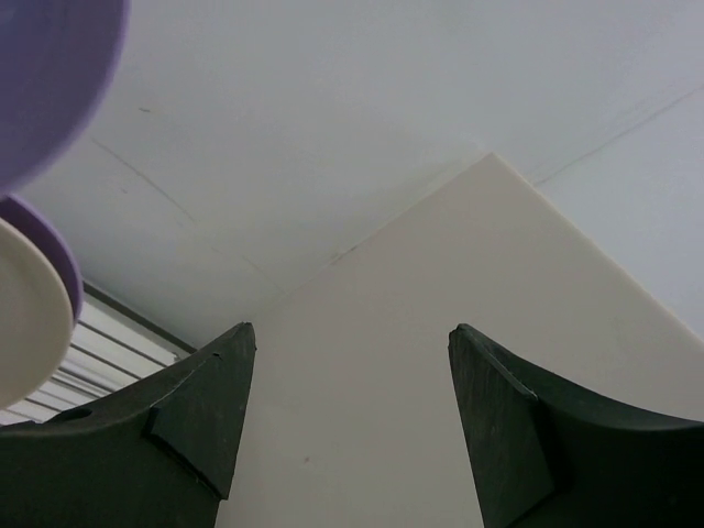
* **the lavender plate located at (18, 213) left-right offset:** Left: 21 centimetres.
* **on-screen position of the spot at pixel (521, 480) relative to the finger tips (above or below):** Below.
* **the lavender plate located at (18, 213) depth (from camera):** 27 centimetres.
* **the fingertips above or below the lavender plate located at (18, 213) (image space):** Below.
